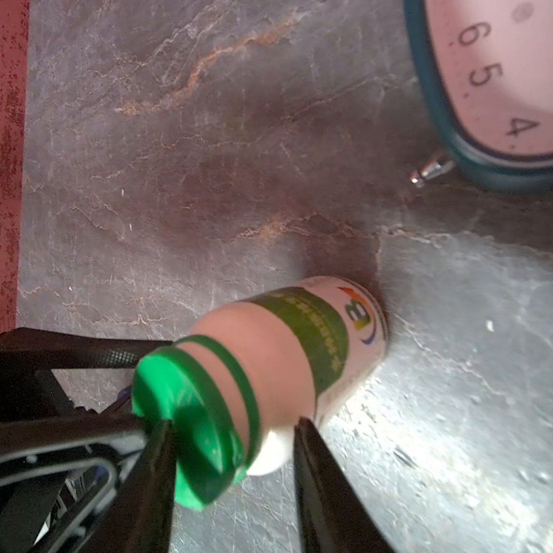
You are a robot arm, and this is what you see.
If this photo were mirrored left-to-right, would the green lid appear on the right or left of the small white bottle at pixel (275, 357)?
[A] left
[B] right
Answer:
B
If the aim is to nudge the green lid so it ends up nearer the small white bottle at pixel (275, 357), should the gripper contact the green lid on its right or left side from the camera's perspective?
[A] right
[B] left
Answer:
B
